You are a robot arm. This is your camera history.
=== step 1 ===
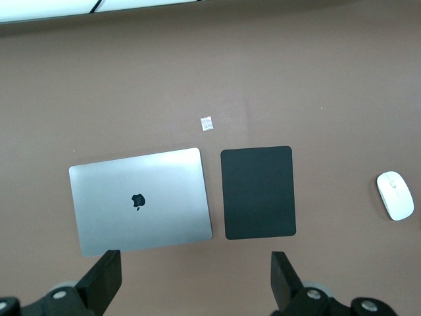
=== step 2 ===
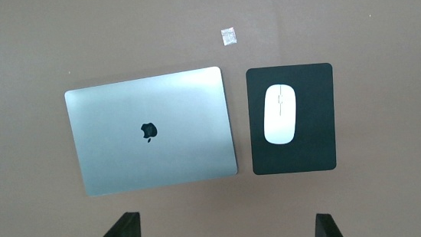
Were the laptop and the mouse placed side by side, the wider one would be the laptop.
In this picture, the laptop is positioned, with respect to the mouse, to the left.
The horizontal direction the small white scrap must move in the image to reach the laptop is left.
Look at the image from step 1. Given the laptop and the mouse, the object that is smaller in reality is the mouse.
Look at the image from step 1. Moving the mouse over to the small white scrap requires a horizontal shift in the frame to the left.
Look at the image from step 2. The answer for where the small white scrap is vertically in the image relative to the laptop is up.
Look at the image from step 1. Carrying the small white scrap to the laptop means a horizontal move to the left in the frame.
